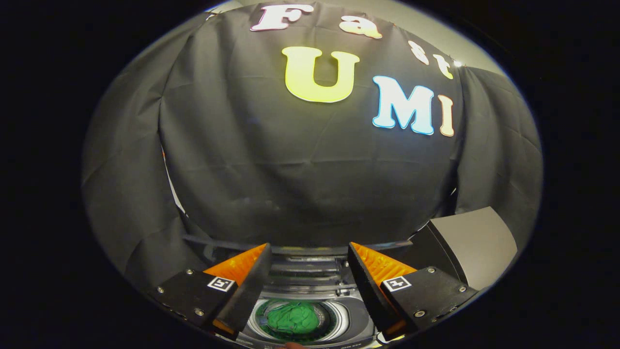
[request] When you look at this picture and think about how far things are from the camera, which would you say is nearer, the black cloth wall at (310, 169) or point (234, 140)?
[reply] Point (234, 140) is closest.
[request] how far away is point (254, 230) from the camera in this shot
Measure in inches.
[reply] It's 27.1 inches away.
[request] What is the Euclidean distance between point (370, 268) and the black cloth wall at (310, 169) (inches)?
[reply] Around 22.5 inches, point to point.
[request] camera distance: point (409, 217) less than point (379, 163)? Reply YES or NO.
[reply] NO.
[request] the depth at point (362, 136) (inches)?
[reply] 25.2 inches.
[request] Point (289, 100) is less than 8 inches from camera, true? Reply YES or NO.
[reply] NO.
